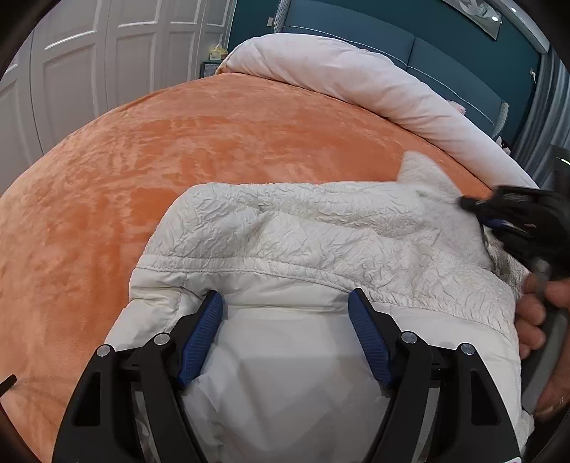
In terms of depth, which comes first from the camera: point [292, 324] or the orange bed at [143, 150]? Tell me briefly. Between point [292, 324] and the orange bed at [143, 150], the lens is nearest to point [292, 324].
So how far away from us is point [271, 146] in this picture? Tell me briefly. The range from the camera to point [271, 146] is 263 mm.
Point [131, 311]: less than 46 mm from camera? Yes or no? No.
closer one? point [274, 290] / point [144, 225]
Tell me briefly. Of point [274, 290] and point [144, 225], the camera is closer to point [274, 290].
